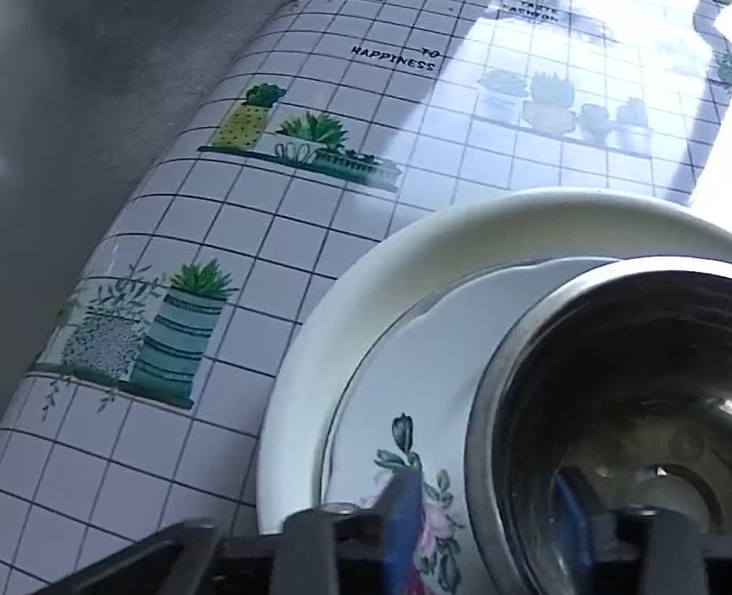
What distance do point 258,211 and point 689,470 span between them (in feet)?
0.667

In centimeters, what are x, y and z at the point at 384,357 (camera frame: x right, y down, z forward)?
(0.6, 2.0, 20.7)

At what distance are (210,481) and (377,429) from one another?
0.209 feet

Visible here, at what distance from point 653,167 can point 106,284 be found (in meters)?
0.273

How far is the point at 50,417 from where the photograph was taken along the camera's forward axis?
0.716 feet

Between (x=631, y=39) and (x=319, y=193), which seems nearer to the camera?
(x=319, y=193)

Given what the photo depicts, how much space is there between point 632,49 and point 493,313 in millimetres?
266

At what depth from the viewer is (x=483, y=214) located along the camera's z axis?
9.26 inches

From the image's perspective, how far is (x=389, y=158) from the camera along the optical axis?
30.3cm

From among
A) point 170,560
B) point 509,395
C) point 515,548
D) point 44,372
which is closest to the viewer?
point 170,560

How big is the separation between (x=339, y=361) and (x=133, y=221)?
0.136 metres

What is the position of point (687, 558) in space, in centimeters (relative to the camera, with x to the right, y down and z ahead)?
(4.4, 3.7, 7.4)

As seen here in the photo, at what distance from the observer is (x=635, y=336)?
0.573 ft

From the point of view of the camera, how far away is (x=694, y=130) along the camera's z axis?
32.5cm

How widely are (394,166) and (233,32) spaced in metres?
0.227

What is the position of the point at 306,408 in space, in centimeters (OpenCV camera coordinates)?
(-1.9, 3.4, 19.2)

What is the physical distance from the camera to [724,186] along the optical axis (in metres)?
0.296

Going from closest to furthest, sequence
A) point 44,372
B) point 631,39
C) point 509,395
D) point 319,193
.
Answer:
point 509,395
point 44,372
point 319,193
point 631,39

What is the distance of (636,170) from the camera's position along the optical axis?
304 mm

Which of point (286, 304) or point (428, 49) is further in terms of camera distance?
point (428, 49)

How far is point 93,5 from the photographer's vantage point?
50.2cm

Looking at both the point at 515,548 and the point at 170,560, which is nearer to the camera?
the point at 170,560

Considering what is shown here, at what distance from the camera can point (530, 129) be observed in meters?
0.321
